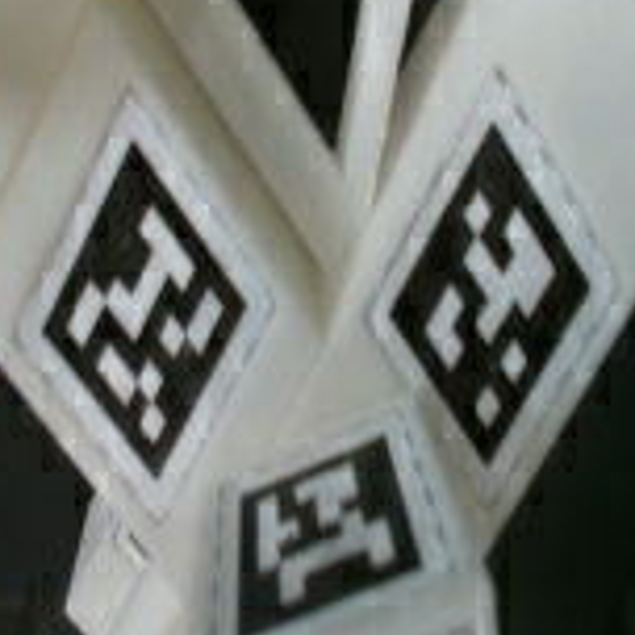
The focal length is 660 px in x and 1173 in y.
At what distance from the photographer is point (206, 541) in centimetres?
8.0

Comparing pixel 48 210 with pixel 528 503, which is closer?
pixel 48 210

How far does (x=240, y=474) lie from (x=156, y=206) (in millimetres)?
24

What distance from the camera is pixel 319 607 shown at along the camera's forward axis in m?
0.07

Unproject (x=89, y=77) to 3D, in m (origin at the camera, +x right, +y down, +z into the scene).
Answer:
(-0.028, -0.017, 0.081)

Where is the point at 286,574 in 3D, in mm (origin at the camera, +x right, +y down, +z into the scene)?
(-3, 16, 71)

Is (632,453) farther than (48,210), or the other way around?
(632,453)

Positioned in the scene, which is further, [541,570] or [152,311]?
[541,570]

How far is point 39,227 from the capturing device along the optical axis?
83 millimetres

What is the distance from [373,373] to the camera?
0.09m

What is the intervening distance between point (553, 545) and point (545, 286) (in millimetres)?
139

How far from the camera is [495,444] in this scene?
0.09 metres

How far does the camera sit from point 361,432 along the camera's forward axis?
8.8 centimetres

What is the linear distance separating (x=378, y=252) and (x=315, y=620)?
0.03 m

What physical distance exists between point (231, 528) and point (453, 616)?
3.0 cm

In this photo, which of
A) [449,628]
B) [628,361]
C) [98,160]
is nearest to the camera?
[449,628]

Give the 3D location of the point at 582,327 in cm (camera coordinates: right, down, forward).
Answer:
(3.6, 0.1, 9.2)

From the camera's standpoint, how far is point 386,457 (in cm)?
8.2

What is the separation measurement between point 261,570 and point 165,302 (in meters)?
0.03

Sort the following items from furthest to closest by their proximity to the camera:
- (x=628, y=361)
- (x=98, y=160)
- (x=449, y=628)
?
(x=628, y=361) > (x=98, y=160) > (x=449, y=628)

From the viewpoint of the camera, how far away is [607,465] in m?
0.21

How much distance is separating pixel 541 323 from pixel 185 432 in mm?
49

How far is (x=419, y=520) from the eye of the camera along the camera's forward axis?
0.07 m
